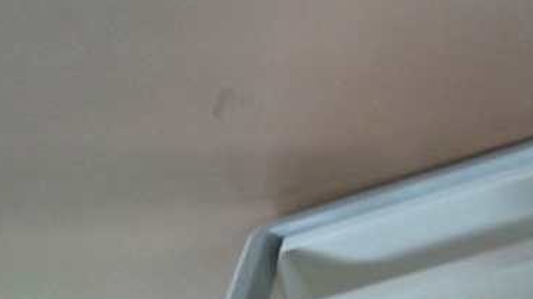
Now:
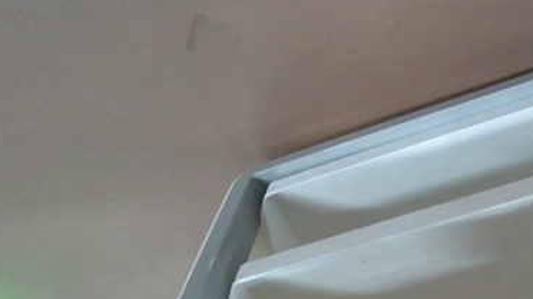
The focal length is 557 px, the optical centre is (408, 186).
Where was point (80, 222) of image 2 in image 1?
[98, 270]
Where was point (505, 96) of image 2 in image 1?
[498, 164]
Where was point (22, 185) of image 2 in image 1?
[45, 236]
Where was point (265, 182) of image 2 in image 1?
[280, 237]
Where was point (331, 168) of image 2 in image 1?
[341, 225]
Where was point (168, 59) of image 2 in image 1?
[195, 125]
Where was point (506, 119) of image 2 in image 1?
[500, 185]
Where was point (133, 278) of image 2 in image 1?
out of view
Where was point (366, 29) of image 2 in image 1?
[376, 103]
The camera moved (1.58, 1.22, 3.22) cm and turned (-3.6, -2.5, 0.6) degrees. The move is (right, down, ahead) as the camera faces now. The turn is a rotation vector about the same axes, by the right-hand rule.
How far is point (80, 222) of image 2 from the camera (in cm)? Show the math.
Match in image 1: (98, 270)
Lens distortion: small
Without the rotation = (98, 270) rotated by (3.6, 2.5, -0.6) degrees = (132, 236)
Shift in x = 132 - 80 = 52 px
Pixels from centre = 132 - 408 = -276 px
Depth = (focal length * move right - pixels from centre * move ahead) / shift = (557 * 1.58 - (-276) * 3.22) / 52 = (880.06 - (-888.72)) / 52 = 1768.78 / 52 = 34.0 cm
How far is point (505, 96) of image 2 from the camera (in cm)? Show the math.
Match in image 1: (498, 164)
Lens distortion: small
Without the rotation = (498, 164) rotated by (3.6, 2.5, -0.6) degrees = (523, 127)
Shift in y = 127 - 96 = 31 px
Pixels from centre = 127 - 186 = -59 px
Depth = (focal length * move down - pixels from centre * move ahead) / shift = (557 * 1.22 - (-59) * 3.22) / 31 = (679.54 - (-189.98)) / 31 = 869.52 / 31 = 28.0 cm
